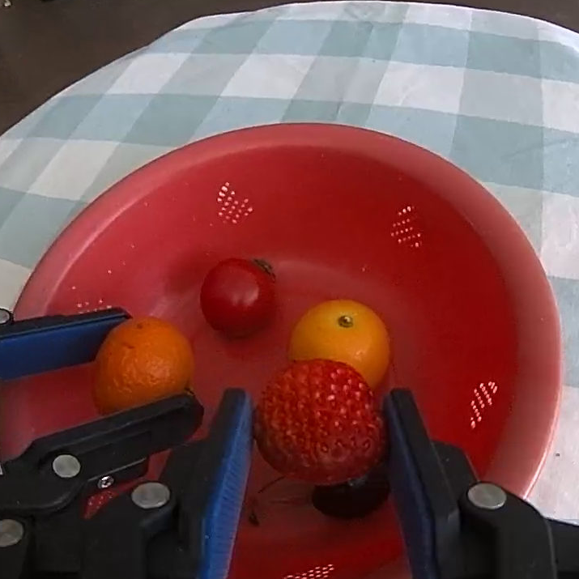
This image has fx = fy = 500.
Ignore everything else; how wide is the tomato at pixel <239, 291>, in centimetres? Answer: I'd estimate 3.2 cm.
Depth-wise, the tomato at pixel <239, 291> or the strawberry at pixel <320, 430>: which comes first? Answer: Pretty sure it's the strawberry.
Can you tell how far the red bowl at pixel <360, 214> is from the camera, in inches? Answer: That's 8.3 in.
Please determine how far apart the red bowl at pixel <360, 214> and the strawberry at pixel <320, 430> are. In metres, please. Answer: approx 0.120 m
